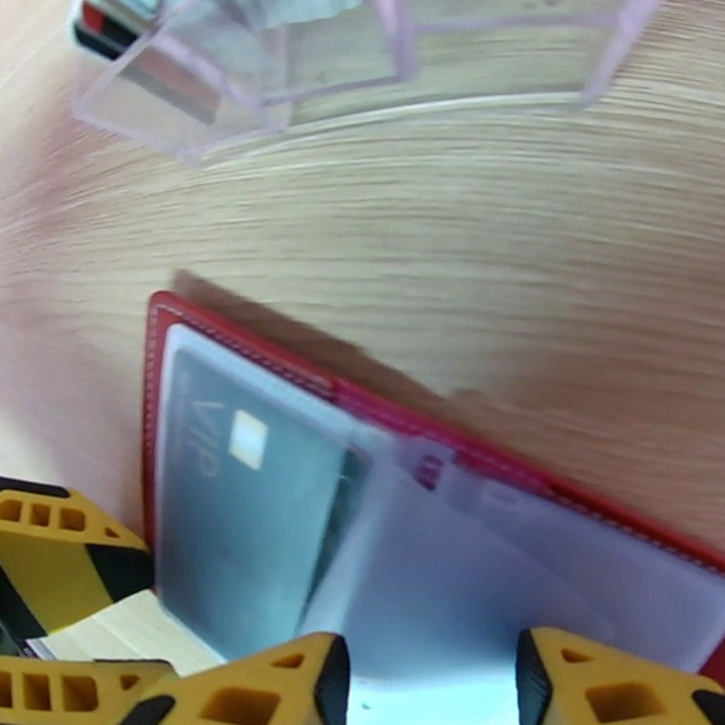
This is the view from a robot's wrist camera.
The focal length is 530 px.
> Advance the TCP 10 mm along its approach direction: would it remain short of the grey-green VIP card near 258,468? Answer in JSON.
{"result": true}
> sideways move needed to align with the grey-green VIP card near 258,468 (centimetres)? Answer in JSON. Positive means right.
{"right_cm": -3.7}
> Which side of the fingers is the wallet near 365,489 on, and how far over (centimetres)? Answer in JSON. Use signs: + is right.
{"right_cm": -1.3}
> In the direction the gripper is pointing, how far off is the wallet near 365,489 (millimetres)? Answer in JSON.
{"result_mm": 20}
